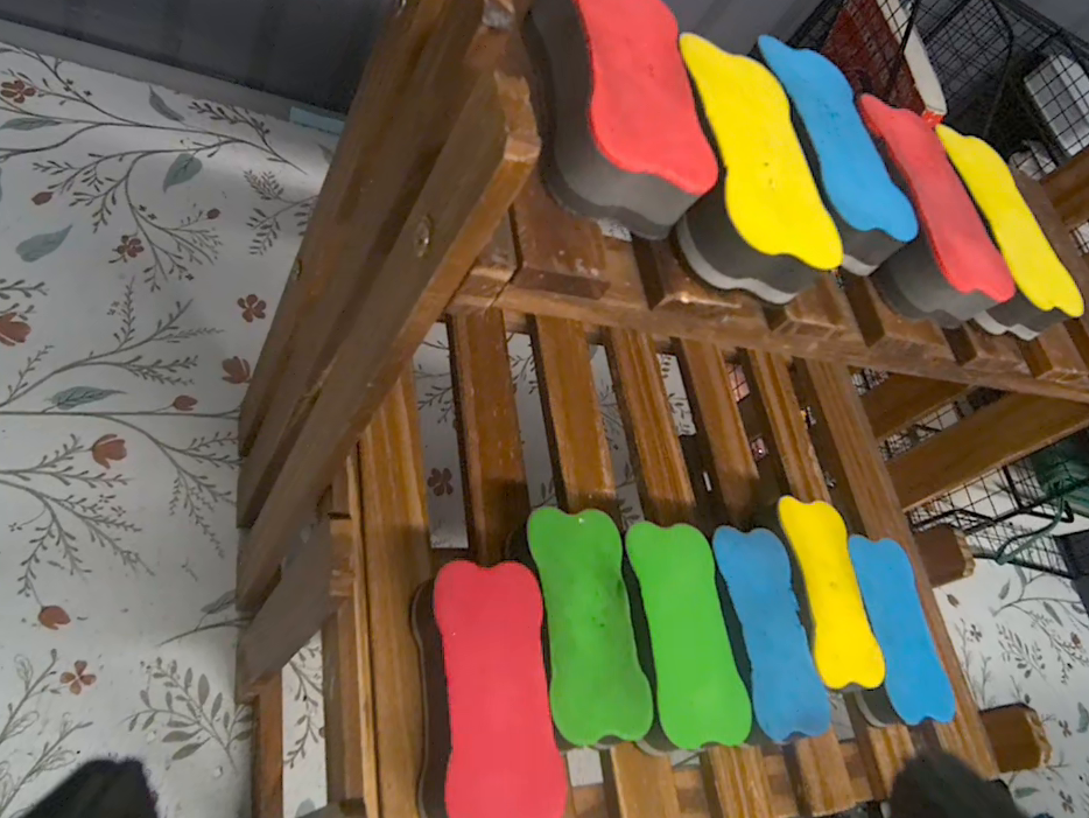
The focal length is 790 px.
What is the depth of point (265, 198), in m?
0.484
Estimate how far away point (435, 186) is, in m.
0.176
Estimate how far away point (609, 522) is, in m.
0.271
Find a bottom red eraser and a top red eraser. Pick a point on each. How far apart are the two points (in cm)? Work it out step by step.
Bottom red eraser: pixel (505, 767), depth ≈ 21.4 cm
Top red eraser: pixel (964, 251), depth ≈ 22.6 cm
Gap across the image ≈ 18.8 cm
Depth gap = 22.6 - 21.4 = 1.2 cm
Straight-line distance = √(gap across the image² + depth gap²) = √(18.8² + 1.2²) = 18.8 cm
